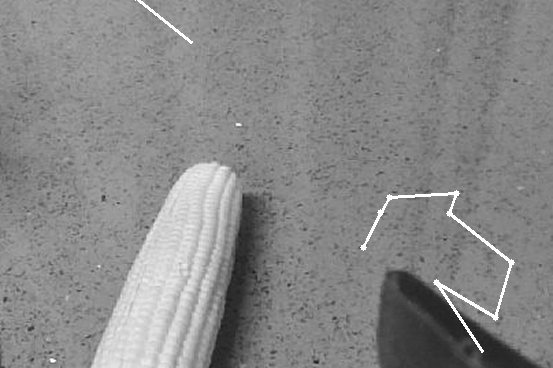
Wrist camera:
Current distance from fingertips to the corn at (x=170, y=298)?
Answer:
7.6 inches
